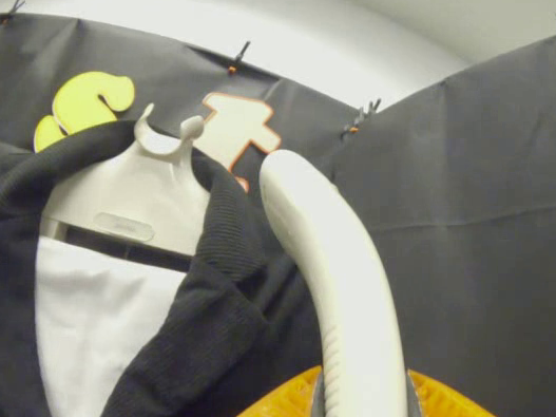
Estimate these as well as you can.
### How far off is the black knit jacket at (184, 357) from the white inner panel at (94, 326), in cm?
6.7 centimetres

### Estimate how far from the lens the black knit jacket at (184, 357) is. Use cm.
18.1 centimetres

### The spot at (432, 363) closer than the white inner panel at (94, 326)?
Nope

